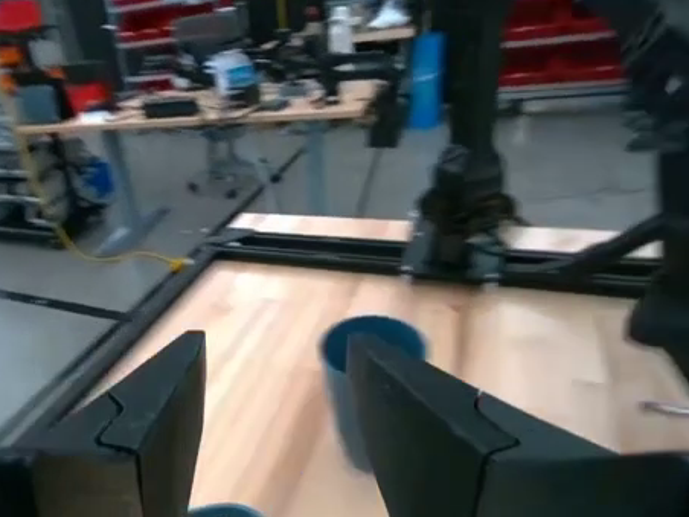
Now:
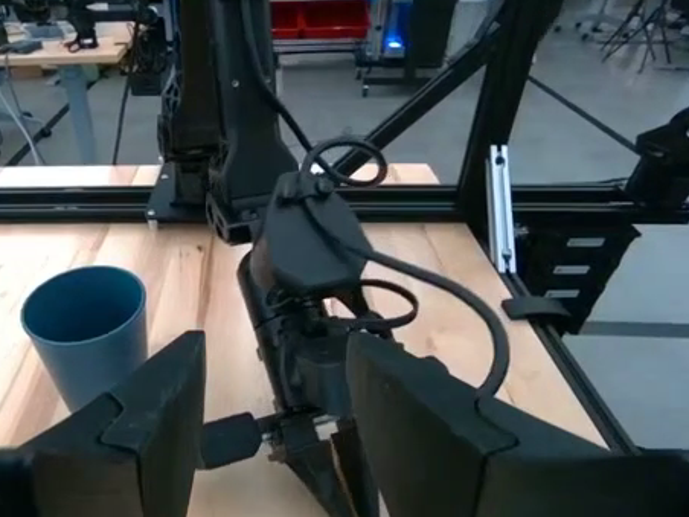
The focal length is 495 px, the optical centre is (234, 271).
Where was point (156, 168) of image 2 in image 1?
[407, 224]
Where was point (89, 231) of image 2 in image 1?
[345, 278]
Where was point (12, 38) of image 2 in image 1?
[266, 97]
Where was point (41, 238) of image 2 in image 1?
[302, 281]
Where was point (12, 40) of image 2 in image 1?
[266, 99]
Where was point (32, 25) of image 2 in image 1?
[282, 85]
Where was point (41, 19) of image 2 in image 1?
[290, 79]
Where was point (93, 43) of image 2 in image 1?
[337, 100]
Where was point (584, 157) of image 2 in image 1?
out of view
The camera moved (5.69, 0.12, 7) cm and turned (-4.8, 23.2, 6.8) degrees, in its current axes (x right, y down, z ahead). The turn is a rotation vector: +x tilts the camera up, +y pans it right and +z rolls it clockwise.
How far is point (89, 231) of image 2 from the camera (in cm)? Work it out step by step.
Match in image 1: (345, 278)
Lens distortion: small
Corrected for the turn = (345, 278) rotated by (4.8, -23.2, -6.8) degrees = (140, 235)
Shift in x = 140 − 89 = 51 px
Pixels from centre = 140 − 234 = -94 px
Depth = (focal length × move right − pixels from centre × move ahead) ÷ shift = (495 × 5.69 − (-94) × 7) ÷ 51 = (2816.55 − (-658)) ÷ 51 = 3474.55 ÷ 51 = 68.1 cm
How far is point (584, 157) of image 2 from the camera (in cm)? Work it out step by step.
Match in image 1: out of view, so can't triangulate
Estimated depth ≈ 291.6 cm
